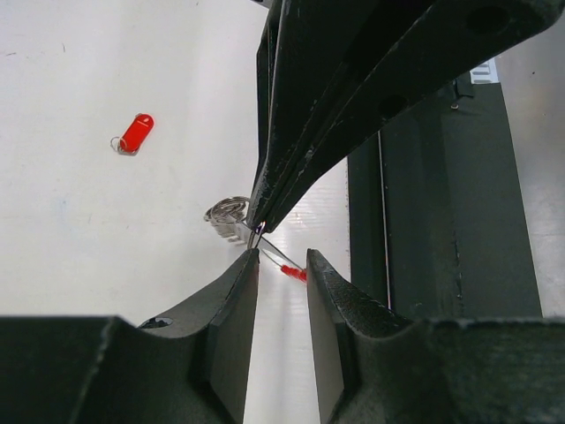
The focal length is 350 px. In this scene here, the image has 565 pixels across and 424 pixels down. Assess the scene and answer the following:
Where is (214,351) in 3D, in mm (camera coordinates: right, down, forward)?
(-13, 25, 64)

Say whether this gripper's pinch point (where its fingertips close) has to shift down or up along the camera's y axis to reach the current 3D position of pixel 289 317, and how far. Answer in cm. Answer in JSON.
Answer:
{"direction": "down", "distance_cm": 7.5}

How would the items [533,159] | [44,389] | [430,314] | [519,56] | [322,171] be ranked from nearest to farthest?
[44,389]
[322,171]
[430,314]
[533,159]
[519,56]

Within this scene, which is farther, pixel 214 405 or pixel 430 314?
pixel 430 314

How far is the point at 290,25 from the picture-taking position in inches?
3.42

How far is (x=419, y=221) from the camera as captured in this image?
13.19 inches

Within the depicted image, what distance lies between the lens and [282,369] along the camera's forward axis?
306mm

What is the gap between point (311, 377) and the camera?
0.302 meters

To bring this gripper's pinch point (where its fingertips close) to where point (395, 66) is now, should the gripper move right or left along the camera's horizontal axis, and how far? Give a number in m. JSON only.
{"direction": "right", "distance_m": 0.030}

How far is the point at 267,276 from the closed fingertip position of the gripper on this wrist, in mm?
185

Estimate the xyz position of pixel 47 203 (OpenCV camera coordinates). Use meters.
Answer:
(-0.253, -0.015, 0.366)

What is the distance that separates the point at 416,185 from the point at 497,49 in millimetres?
281

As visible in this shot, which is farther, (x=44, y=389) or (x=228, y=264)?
(x=228, y=264)

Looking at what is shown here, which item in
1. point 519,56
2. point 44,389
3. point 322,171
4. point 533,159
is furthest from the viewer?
point 519,56

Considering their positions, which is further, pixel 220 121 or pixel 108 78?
pixel 108 78

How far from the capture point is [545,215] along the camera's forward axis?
0.329 metres

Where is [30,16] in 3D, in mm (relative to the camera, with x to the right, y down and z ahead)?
(-328, -259, 443)

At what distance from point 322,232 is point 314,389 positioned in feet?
0.463

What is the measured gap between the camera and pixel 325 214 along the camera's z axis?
34.5 centimetres

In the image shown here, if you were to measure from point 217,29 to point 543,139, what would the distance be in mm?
384

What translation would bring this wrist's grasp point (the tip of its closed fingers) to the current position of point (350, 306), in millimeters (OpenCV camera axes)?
(18, 5, -63)

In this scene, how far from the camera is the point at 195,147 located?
37.5 centimetres

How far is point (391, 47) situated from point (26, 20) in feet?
1.795

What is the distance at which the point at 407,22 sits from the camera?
3.13 inches

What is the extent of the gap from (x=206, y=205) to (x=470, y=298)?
10.47 inches

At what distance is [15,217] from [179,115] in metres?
0.204

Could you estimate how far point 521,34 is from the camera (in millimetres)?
73
